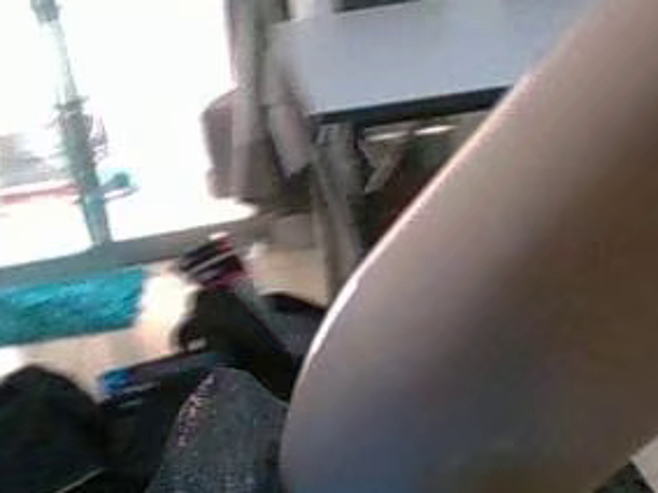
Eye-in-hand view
Camera distance of the surface at x=454, y=203? A rough figure will do.

64 mm.

Checking: how far is the surface at x=382, y=354 from my camera right now? A rough figure will do.

64 mm.

How far does the surface at x=382, y=354 sit from the surface at x=454, y=203? A rough figure will do.

11 mm.

The surface at x=447, y=438 — depth? A rough figure will do.

62 mm.

How far from the camera would you say the surface at x=354, y=424 is? A rough figure will do.

66 mm.

How far apart are the surface at x=361, y=466 and the surface at x=377, y=308 in real space, point to point? A rough figure will do.

11 mm.

